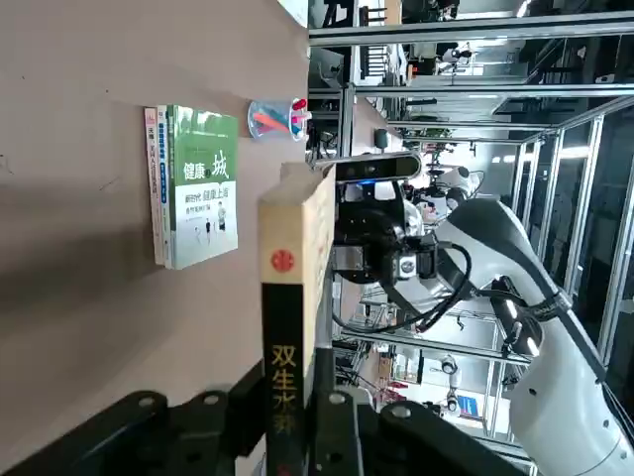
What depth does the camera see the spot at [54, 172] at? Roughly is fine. around 16 in
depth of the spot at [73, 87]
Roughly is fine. around 17 in
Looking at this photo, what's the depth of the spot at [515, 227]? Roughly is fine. around 19 in
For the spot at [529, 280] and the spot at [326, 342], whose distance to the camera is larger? the spot at [529, 280]
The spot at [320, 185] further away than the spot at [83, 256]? no
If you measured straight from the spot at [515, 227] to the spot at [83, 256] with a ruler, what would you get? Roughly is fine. around 21 in
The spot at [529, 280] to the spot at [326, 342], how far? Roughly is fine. around 15 in
